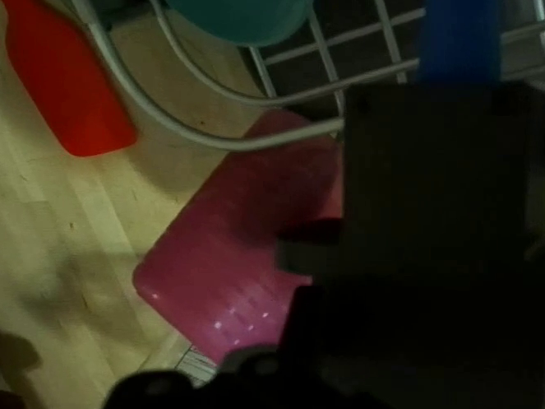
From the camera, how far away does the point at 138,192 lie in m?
0.409

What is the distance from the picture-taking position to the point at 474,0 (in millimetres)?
163

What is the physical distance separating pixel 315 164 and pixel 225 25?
0.072 m

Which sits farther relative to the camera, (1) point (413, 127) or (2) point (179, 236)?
(2) point (179, 236)

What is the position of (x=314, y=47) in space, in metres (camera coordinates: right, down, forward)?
(0.019, -0.070, 0.275)

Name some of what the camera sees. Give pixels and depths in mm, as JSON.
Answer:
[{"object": "blue spoon", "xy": [460, 13], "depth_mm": 163}, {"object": "black block", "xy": [441, 183], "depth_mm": 142}]

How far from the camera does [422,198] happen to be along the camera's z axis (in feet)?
0.474

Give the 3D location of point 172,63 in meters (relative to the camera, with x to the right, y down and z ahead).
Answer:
(-0.055, -0.078, 0.358)

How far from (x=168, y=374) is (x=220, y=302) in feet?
0.327

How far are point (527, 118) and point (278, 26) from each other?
0.130 meters

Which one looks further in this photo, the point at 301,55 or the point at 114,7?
the point at 301,55

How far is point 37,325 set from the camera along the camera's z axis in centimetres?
50.7

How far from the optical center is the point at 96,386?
516 mm

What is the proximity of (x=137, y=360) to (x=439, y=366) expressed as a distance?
37.8 centimetres

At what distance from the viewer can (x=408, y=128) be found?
14.5 cm

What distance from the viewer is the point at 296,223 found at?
8.13 inches

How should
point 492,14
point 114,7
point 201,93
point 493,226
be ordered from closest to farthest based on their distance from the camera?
point 493,226, point 492,14, point 114,7, point 201,93

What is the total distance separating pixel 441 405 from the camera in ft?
0.473
